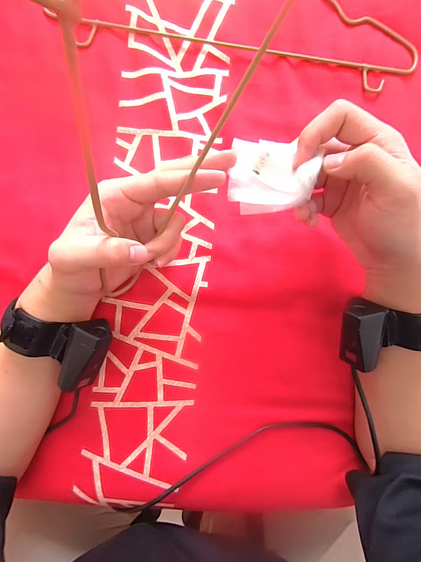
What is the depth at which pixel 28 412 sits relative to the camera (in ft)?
0.90

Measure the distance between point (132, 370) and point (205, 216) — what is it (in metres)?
0.19

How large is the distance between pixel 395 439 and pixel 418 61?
405mm

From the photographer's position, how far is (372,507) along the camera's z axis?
0.26 metres

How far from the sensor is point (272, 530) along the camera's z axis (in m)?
0.45

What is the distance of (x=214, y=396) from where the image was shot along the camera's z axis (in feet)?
1.03

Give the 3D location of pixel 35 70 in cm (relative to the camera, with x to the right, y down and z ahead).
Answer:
(-18.2, -21.8, 28.8)

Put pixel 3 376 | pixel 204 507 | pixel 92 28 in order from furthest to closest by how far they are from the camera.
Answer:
pixel 204 507 → pixel 92 28 → pixel 3 376

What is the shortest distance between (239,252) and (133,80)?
211mm

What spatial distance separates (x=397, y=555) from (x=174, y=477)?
209 mm

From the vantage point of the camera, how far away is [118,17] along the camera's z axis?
0.29 m

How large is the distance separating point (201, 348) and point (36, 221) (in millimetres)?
221

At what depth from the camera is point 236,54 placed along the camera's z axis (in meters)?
0.30

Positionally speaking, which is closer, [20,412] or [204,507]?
[20,412]

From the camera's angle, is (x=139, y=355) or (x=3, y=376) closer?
(x=3, y=376)

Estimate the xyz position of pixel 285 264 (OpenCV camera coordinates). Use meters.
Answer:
(0.081, -0.017, 0.297)

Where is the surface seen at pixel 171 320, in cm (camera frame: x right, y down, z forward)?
(-4.3, 4.3, 30.5)

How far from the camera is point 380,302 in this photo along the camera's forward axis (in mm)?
255

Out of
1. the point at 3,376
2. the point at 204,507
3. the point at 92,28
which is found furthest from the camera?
the point at 204,507

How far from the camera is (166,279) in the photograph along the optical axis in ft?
0.98

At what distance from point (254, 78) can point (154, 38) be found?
0.370 feet

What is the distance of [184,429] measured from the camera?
31.3 cm
